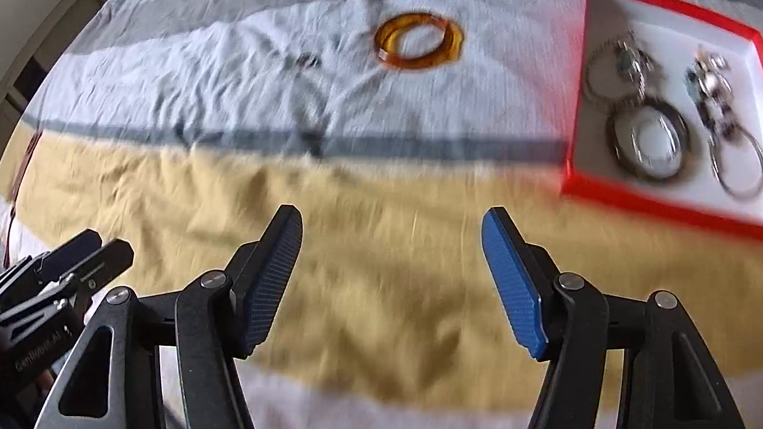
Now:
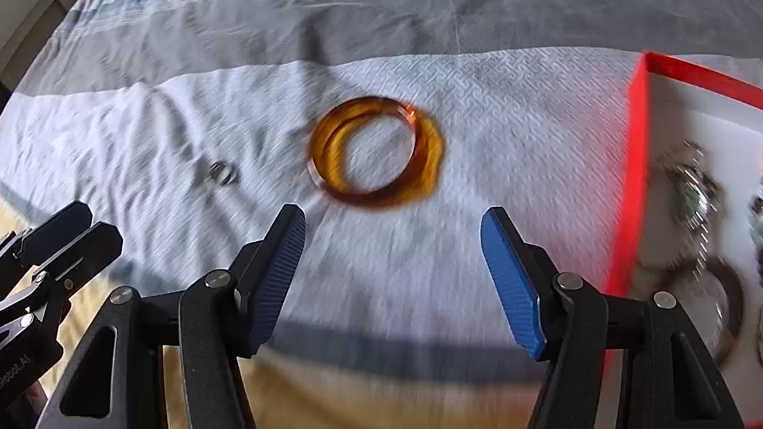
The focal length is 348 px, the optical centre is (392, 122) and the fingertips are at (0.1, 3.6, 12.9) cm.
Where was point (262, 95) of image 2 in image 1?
[335, 16]
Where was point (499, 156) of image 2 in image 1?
[498, 37]
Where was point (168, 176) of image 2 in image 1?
[260, 68]
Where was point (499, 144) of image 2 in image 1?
[498, 32]
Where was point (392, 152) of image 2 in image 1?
[430, 39]
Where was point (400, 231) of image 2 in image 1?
[437, 77]
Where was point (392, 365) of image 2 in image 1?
[436, 153]
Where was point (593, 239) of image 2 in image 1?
[561, 76]
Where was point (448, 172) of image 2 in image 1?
[467, 47]
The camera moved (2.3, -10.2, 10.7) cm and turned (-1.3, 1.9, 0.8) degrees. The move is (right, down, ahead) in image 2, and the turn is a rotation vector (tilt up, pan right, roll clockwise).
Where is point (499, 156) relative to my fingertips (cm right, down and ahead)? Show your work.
Match in image 1: (498, 37)
Lens distortion: small
With the camera's turn undone = (498, 37) rotated by (1.3, -1.9, -0.8) degrees = (485, 28)
Disparity in y = 28 - 156 = -128 px
Pixels from centre = 28 - 122 = -94 px
Depth = (focal length × move down - pixels from centre × move ahead) / disparity = (348 × (-10.2) - (-94) × 10.7) / (-128) = (-3549.6 - (-1005.8)) / (-128) = -2543.8 / (-128) = 19.9 cm
Right of the camera ≈ 6.3 cm
Down from the camera ≈ 2.0 cm
Offset = (right, down, depth) - fingertips = (6.3, 2.0, 19.9) - (0.1, 3.6, 12.9) = (6.2, -1.6, 7.0) cm
If I closed now, would that point be between the fingertips? no
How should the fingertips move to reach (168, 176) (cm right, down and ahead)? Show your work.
Match in image 1: (260, 68)
Lens distortion: too large to triangulate
Depth ≈ 22.6 cm
Right of the camera ≈ -17.2 cm
Down from the camera ≈ 4.1 cm
Offset = (right, down, depth) - fingertips = (-17.2, 4.1, 22.6) - (0.1, 3.6, 12.9) = (-17.3, 0.5, 9.7) cm
If I closed now, would that point be between the fingertips? no
